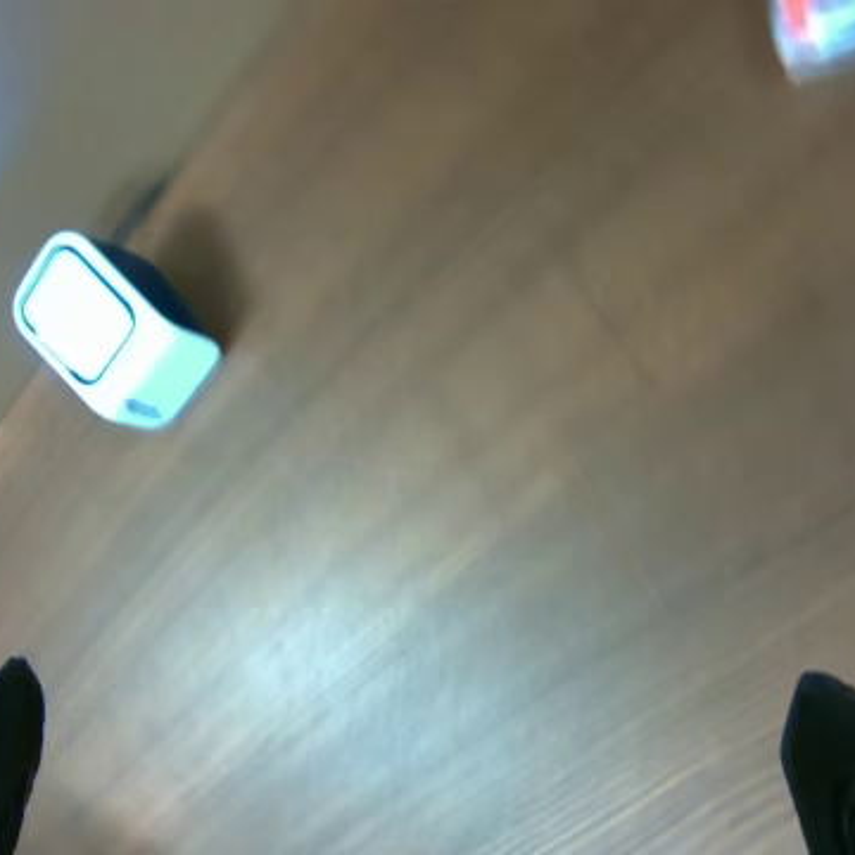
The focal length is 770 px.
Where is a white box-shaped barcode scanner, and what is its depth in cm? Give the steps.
Pixel: (105, 321)
Endpoints: (40, 255), (186, 401)
Apparent size = sqrt((186 - 40)^2 + (401 - 255)^2) = 206 px
Real size: about 14.1 cm
Depth = focal length * real size / apparent size = 770 * 14.1 / 206 = 52.7 cm
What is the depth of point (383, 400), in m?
0.489
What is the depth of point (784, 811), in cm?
35.4
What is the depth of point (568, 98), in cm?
44.0
